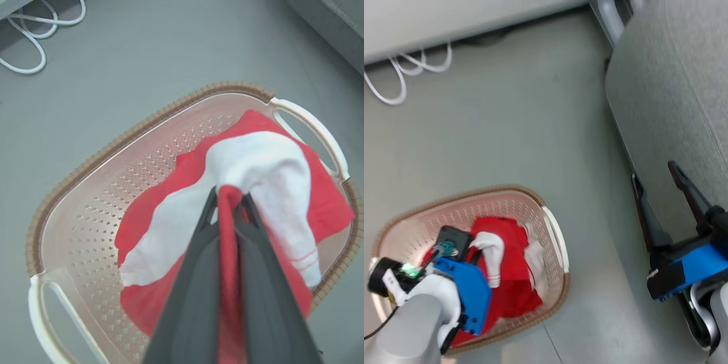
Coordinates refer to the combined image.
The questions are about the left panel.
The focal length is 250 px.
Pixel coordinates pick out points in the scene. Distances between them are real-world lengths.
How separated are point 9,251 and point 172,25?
0.463m

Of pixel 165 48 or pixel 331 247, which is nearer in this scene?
pixel 331 247

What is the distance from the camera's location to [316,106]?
38.7cm

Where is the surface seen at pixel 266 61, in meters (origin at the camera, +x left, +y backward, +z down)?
(-0.150, -0.420, -0.220)

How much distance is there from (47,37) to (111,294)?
0.474 metres

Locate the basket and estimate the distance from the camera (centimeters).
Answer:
(115, 146), 26.1 centimeters

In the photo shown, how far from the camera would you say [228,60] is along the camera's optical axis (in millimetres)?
431

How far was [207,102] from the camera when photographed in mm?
274

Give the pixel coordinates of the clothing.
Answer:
[261,161]

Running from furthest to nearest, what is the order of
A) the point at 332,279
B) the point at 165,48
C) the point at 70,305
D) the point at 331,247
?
the point at 165,48
the point at 70,305
the point at 331,247
the point at 332,279

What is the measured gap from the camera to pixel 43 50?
0.490 m

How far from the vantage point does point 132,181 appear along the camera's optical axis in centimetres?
32.0

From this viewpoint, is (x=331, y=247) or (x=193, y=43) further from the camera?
(x=193, y=43)

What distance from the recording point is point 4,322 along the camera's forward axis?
398 mm

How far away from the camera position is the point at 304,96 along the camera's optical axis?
395 millimetres

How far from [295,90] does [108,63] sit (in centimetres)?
33.7

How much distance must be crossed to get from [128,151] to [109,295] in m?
0.160

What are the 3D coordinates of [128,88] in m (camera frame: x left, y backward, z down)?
(0.090, -0.448, -0.162)

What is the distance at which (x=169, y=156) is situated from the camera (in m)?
0.321
